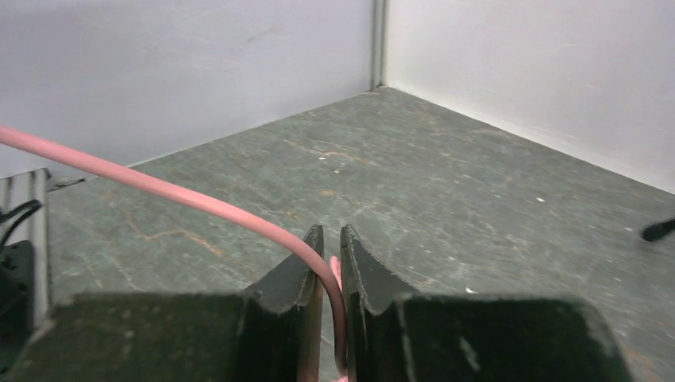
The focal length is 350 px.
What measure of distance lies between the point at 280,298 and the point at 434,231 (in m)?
0.372

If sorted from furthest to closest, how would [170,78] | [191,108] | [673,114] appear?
[191,108] → [170,78] → [673,114]

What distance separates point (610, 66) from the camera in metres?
0.494

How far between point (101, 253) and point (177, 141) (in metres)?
0.326

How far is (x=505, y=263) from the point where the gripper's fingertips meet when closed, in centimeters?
30.0

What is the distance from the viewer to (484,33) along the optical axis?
62.9 cm

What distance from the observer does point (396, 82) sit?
85.1 cm

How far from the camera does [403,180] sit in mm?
510

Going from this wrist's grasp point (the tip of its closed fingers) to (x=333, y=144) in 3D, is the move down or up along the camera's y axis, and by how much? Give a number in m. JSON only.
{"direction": "up", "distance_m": 0.101}

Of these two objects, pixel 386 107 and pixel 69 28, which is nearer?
pixel 69 28

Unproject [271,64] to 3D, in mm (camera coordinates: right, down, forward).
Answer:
(-136, -268, 718)

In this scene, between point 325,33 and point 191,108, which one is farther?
point 325,33

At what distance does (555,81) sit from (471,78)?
0.159m

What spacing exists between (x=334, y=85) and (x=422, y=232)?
0.532 metres

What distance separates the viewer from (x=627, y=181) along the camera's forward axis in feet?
1.611

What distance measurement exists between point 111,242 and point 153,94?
12.31 inches

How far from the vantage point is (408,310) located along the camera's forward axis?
0.036m

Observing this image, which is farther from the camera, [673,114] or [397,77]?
[397,77]

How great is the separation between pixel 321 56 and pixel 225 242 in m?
0.526

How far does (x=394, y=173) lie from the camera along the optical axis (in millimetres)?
527

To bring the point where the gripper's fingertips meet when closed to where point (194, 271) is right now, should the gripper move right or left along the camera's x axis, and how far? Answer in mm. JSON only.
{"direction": "left", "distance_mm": 155}

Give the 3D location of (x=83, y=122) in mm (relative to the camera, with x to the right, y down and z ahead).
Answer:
(-426, -118, 575)

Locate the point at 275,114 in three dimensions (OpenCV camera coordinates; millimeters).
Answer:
(-138, -175, 781)

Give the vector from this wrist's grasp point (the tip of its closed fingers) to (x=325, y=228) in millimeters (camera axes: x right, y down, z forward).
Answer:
(-12, 28, 282)

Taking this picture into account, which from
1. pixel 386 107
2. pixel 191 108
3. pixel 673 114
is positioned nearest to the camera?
pixel 673 114

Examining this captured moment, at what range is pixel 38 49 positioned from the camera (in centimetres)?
50.3

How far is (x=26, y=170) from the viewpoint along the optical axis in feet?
1.847
